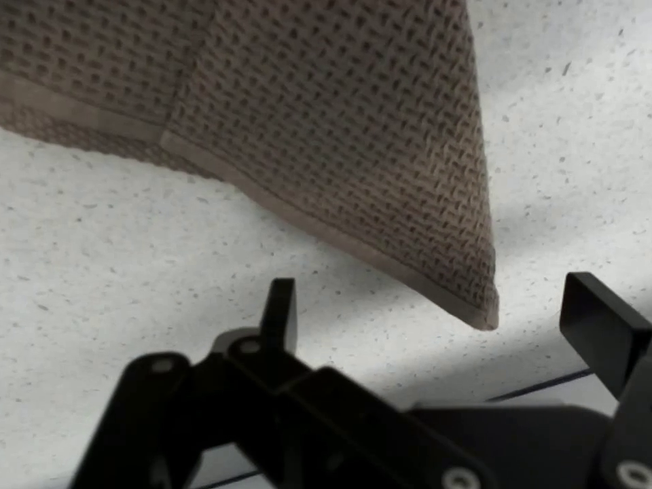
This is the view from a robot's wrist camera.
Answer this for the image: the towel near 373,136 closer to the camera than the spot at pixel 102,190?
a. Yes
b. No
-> a
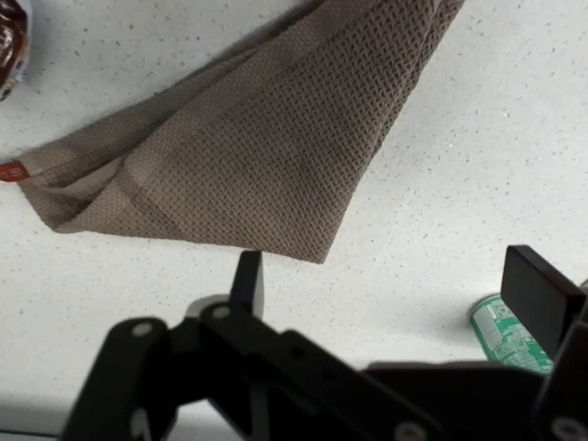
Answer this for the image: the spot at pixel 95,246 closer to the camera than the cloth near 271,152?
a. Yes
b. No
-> b
